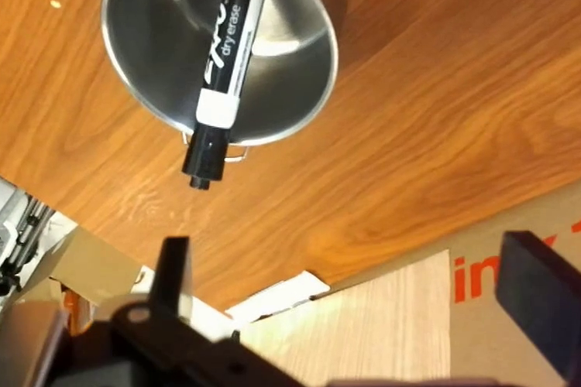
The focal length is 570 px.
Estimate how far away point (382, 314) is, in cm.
37.0
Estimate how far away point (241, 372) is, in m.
0.090
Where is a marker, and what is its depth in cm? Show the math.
Position in the image: (239, 8)
Edges: (206, 63), (245, 72)
Size in pixels = sqrt((245 - 206)^2 + (72 - 63)^2) = 40 px
Physical size: about 1.7 cm
Distance from the camera = focal length * physical size / size in pixels = 570 * 1.7 / 40 = 24.2 cm
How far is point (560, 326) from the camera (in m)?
0.123
